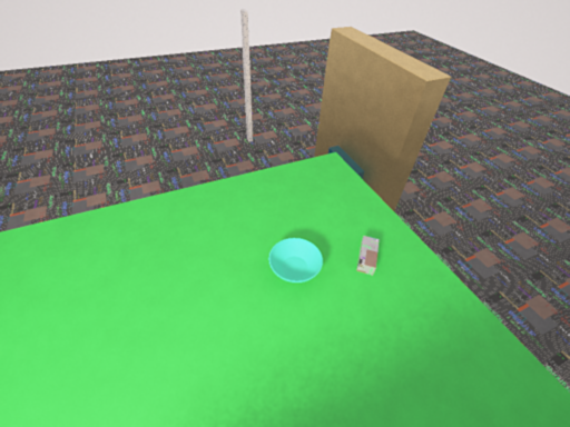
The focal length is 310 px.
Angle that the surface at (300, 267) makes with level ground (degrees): 0°
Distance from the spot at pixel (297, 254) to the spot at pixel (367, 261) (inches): 7.0 inches
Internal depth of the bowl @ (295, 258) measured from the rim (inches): 1.4 inches
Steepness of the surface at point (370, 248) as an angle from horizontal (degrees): 0°
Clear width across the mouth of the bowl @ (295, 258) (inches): 5.0 inches
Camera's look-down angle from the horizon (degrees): 45°
